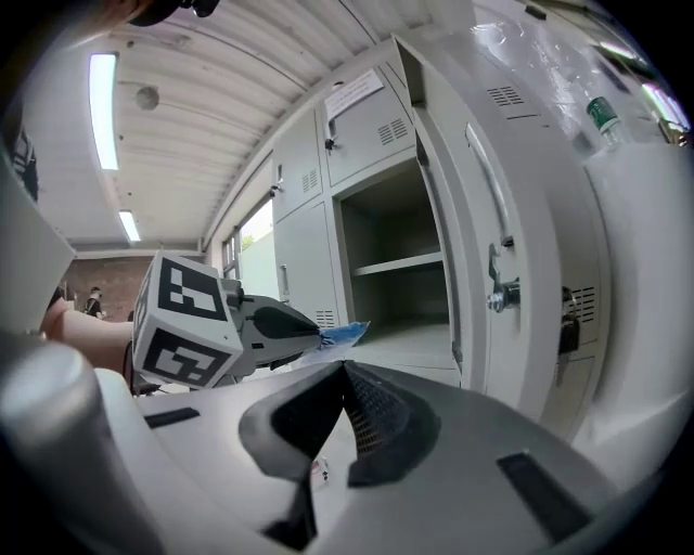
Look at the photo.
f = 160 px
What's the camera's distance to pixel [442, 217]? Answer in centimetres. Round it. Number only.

27

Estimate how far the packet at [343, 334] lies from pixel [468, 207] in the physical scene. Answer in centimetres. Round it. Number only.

22

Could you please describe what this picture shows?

A wide-angle view from a gripper shows a bank of grey metal lockers with one door open, while another gripper bearing a cube with black-and-white markers holds something blue near the opening.

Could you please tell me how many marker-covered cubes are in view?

Just one.

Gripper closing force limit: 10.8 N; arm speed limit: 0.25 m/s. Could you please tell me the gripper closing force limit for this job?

10.8 N

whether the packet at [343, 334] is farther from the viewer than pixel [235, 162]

Nope

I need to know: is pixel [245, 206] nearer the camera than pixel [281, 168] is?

Nope

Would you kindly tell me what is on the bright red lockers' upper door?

The lockers are grey, not red; there's a white label.

